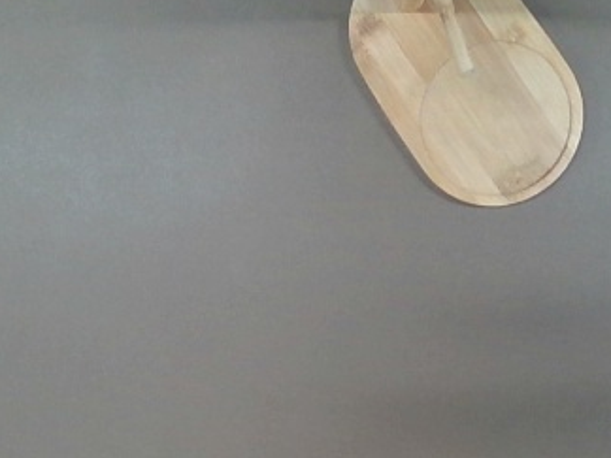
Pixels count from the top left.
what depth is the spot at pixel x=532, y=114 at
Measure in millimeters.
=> 595
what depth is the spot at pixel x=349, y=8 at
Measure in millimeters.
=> 607
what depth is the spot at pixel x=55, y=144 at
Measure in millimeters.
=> 613
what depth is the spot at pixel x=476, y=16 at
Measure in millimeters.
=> 594
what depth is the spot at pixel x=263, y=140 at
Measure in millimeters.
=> 609
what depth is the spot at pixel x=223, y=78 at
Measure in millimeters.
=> 609
